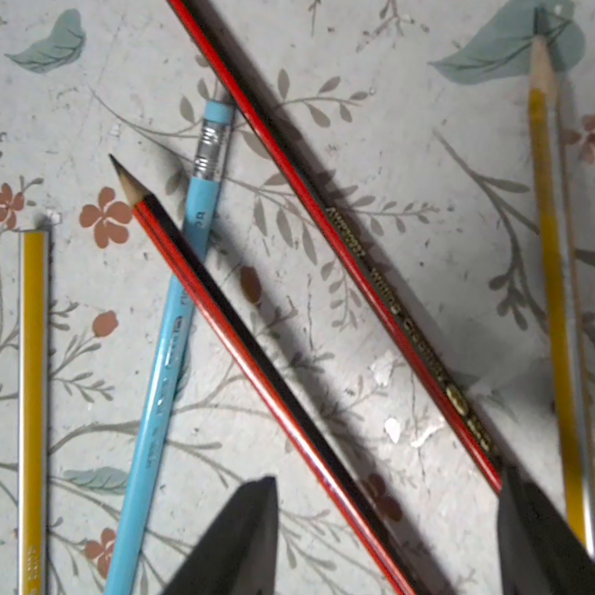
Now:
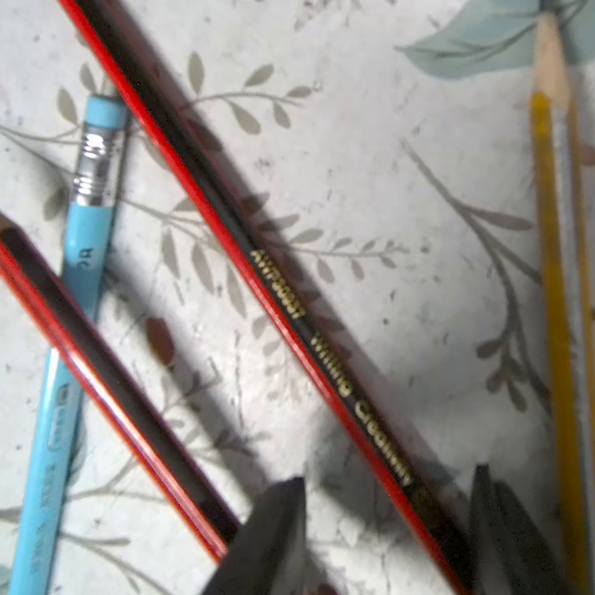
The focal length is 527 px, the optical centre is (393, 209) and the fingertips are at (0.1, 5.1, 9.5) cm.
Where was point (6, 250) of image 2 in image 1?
[148, 210]
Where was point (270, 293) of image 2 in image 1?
[341, 241]
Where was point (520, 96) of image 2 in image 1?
[518, 95]
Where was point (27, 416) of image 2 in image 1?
[144, 347]
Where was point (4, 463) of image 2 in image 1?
[124, 385]
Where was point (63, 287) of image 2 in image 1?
[185, 240]
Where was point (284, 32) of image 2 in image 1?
[348, 53]
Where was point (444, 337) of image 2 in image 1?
[465, 274]
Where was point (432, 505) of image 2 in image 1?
[461, 400]
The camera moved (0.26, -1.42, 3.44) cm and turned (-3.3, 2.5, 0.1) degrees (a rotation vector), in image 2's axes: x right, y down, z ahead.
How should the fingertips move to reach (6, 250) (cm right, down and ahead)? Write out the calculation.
Match in image 1: (148, 210)
Lens distortion: small
Without the rotation = (148, 210) rotated by (3.3, -2.5, -0.1) degrees = (119, 180)
Parallax in x = 119 - 6 = 113 px
Pixels from centre = 119 - 393 = -274 px
Depth = (focal length * move right - pixels from centre * move ahead) / parallax = (527 * 0.26 - (-274) * 3.44) / 113 = (137.02 - (-942.56)) / 113 = 1079.58 / 113 = 9.6 cm
Right of the camera = (x - centre x) * depth / focal length = (6 - 393) * 9.6 / 527 = -7.0 cm
Down from the camera = (y - centre y) * depth / focal length = (250 - 209) * 9.6 / 527 = 0.7 cm
From the fingertips = (right, down, depth) - fingertips = (-7.0, 0.7, 9.6) - (0.1, 5.1, 9.5) = (-7.1, -4.4, 0.1) cm
Between the fingers? no
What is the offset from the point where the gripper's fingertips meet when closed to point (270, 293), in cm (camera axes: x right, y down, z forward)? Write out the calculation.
Match in image 1: (341, 241)
Lens distortion: small
Without the rotation = (341, 241) rotated by (3.3, -2.5, -0.1) degrees = (318, 211)
Parallax in y = 211 - 293 = -82 px
Pixels from centre = 211 - 209 = 2 px
Depth = (focal length * move down - pixels from centre * move ahead) / parallax = (527 * (-1.42) - 2 * 3.44) / (-82) = (-748.34 - 6.88) / (-82) = -755.22 / (-82) = 9.2 cm
Right of the camera = (x - centre x) * depth / focal length = (270 - 393) * 9.2 / 527 = -2.1 cm
Down from the camera = (y - centre y) * depth / focal length = (293 - 209) * 9.2 / 527 = 1.5 cm
From the fingertips = (right, down, depth) - fingertips = (-2.1, 1.5, 9.2) - (0.1, 5.1, 9.5) = (-2.2, -3.6, -0.3) cm
Between the fingers? no
